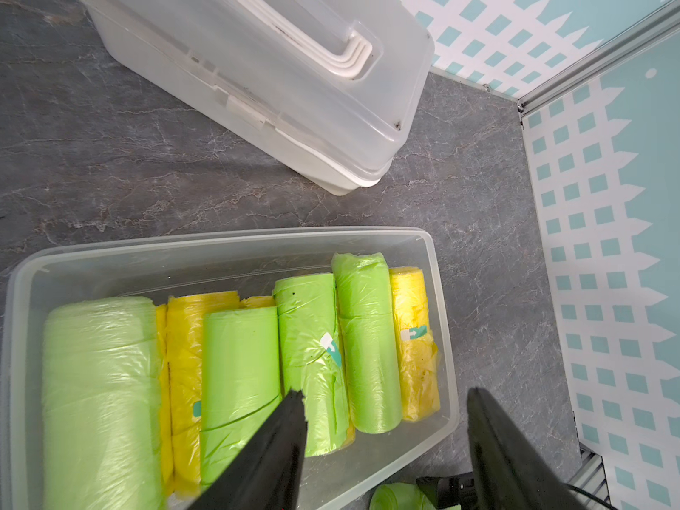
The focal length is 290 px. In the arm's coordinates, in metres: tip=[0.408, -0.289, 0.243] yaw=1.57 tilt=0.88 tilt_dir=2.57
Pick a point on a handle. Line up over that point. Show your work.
Handle: pixel (355, 62)
Spot straight below the gripper: (277, 360)
Offset right in the image ≈ 0.029 m
Offset up in the image ≈ 0.218 m
Image right, in the arm's axes = (cos(yaw), sin(yaw)) = (cos(1.57), sin(1.57)) = (0.001, 1.000)
Image up, in the arm's axes = (-sin(yaw), cos(yaw)) = (-1.000, 0.001)
Move = offset right × image right + offset up × image up = 0.029 × (0.001, 1.000) + 0.218 × (-1.000, 0.001) = (-0.218, 0.029) m
New position = tip + move = (0.408, -0.289) + (-0.218, 0.029) = (0.190, -0.260) m
Length of the move = √((-0.218)² + 0.029²) = 0.220 m
Lined up already (within 0.02 m)? 0.220 ≥ 0.02, so no
